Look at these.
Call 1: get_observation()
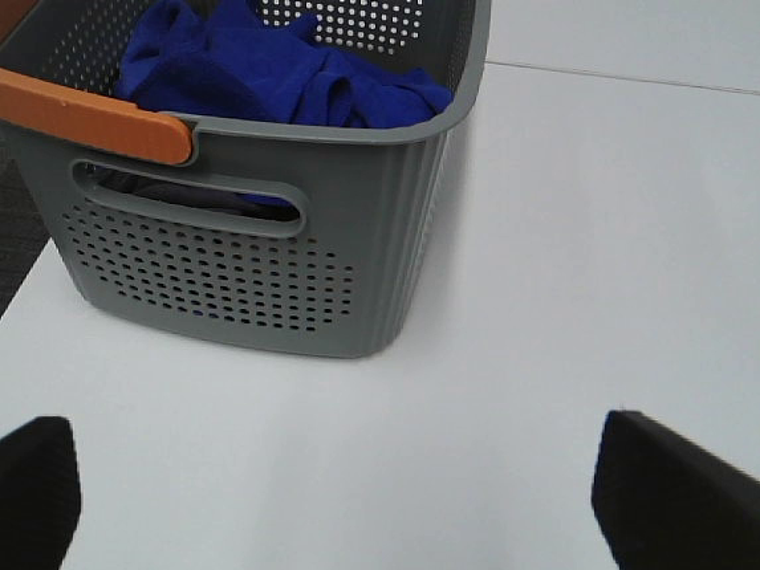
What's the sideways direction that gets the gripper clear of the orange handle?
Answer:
Right.
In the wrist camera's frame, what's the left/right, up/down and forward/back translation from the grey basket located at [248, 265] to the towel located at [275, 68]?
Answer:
Right: 0.3 cm / up: 15.2 cm / forward: 12.8 cm.
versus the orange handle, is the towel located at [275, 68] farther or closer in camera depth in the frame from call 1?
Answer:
Farther.
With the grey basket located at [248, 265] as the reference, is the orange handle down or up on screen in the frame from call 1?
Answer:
Up.
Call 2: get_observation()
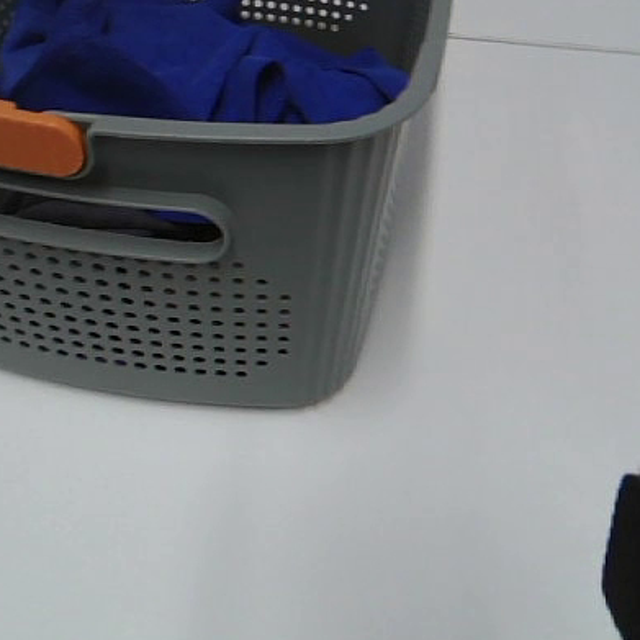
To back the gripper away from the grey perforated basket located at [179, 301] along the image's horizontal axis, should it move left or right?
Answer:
Right.
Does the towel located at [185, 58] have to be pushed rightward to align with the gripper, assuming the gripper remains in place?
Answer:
Yes.
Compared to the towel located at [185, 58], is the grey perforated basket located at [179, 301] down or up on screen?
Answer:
Down.
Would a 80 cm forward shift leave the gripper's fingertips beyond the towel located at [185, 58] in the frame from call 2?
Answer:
Yes.
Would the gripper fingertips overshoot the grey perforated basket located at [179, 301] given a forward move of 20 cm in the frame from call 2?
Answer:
No.
